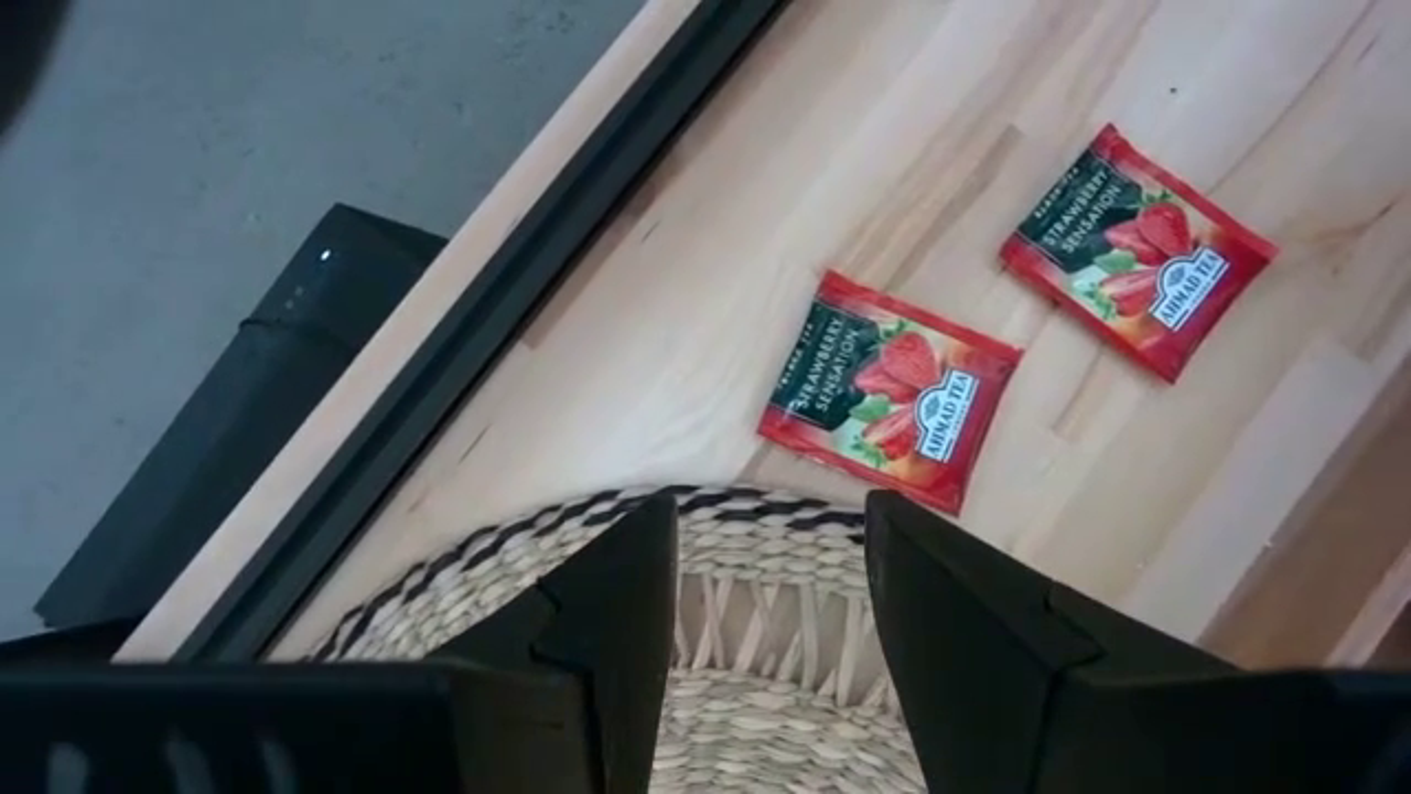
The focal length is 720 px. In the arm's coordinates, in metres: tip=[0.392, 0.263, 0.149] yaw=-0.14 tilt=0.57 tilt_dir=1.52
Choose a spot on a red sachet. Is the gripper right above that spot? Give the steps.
Red sachet: pixel (1129, 250)
Spot straight below the gripper: (764, 545)
Error right in the picture: about 0.130 m
Error up in the picture: about 0.101 m
Picture right, in the arm's axes = (cos(yaw), sin(yaw)) = (cos(-0.14), sin(-0.14)) = (0.990, -0.140)
Picture up, in the arm's axes = (-sin(yaw), cos(yaw)) = (0.140, 0.990)
Move = error right * picture right + error up * picture up = 0.130 * (0.990, -0.140) + 0.101 * (0.140, 0.990) = (0.143, 0.082) m
Goal = tip + move = (0.392, 0.263) + (0.143, 0.082) = (0.535, 0.345) m
Length of the move = sqrt(0.143^2 + 0.082^2) = 0.165 m
Lined up (within 0.02 m)? 0.165 >= 0.02, so no
